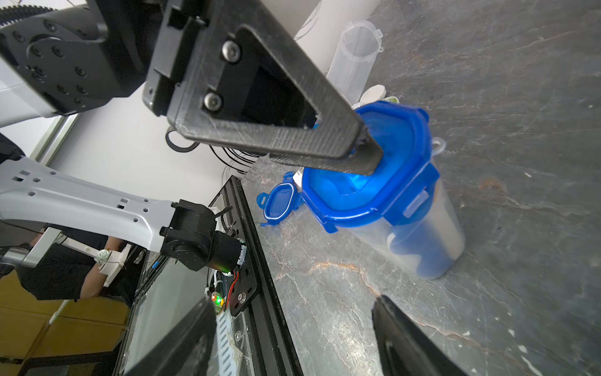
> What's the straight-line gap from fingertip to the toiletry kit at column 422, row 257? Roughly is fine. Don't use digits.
Twelve centimetres
